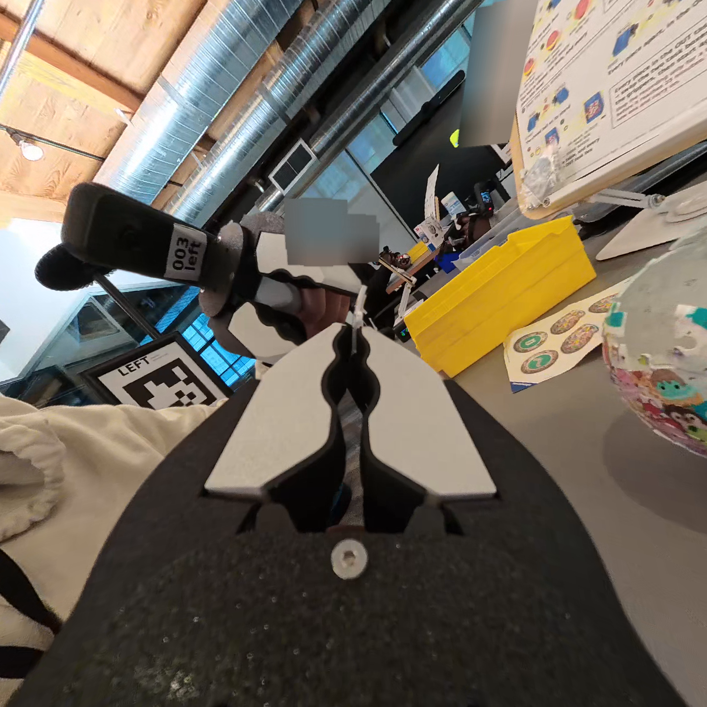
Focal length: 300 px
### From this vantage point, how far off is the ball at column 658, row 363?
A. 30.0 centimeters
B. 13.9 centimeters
B

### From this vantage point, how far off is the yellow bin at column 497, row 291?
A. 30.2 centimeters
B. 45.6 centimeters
B

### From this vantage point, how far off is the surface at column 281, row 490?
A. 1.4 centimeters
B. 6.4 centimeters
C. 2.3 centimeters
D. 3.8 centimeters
B

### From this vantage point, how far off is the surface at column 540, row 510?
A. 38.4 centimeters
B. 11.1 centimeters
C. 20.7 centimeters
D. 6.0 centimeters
D

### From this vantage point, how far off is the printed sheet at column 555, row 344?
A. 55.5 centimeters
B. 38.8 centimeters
B

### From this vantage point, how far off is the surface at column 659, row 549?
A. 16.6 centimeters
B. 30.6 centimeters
A

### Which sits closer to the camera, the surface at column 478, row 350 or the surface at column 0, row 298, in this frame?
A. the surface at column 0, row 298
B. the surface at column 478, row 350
B

